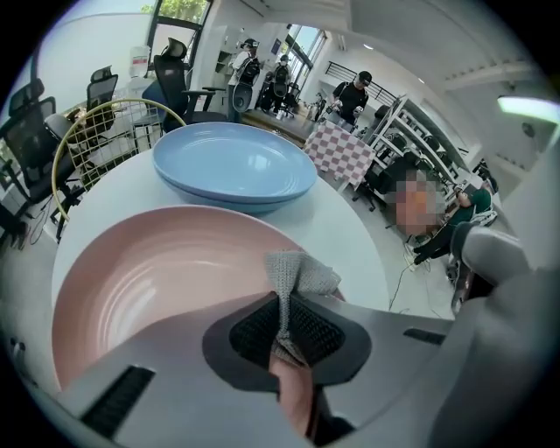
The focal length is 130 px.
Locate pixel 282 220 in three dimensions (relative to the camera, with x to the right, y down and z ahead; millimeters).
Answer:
(1, -7, 183)

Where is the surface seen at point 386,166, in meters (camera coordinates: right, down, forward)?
(1.797, -1.021, 1.808)

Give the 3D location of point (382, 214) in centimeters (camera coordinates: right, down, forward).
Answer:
(180.5, -20.1, 202.1)

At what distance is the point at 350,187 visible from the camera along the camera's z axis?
6.898 feet

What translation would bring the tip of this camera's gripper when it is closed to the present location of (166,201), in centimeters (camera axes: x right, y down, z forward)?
(-14.9, -8.3, 2.1)

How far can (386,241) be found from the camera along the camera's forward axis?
5.228ft

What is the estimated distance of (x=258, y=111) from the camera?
266.3cm

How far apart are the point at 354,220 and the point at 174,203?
30.2 cm

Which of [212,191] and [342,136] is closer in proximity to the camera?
[212,191]

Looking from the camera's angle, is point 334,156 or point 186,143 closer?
point 186,143

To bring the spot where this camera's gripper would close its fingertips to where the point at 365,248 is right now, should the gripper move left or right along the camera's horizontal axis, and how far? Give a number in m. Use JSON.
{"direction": "right", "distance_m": 0.144}

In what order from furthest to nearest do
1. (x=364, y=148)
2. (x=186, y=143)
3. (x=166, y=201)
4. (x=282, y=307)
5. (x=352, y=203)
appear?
1. (x=352, y=203)
2. (x=364, y=148)
3. (x=186, y=143)
4. (x=166, y=201)
5. (x=282, y=307)

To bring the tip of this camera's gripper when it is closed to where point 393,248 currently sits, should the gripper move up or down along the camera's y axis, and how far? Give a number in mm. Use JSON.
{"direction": "down", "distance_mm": 280}

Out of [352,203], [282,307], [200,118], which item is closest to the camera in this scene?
[282,307]

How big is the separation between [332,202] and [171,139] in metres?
0.31

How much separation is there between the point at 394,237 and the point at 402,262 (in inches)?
17.51

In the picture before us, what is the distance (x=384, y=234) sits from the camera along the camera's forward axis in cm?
167.4

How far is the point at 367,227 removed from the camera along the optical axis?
63.00 inches

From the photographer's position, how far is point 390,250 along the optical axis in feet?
4.98

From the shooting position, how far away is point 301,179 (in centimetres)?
21.0

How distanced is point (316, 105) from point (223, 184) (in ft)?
23.06

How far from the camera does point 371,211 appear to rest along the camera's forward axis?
189.6 cm

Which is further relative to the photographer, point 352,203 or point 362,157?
point 352,203

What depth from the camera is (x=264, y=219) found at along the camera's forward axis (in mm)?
171

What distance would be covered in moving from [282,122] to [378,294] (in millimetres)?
3595

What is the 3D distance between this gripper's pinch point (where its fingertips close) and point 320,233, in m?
0.11

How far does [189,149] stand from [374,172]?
100.71 inches
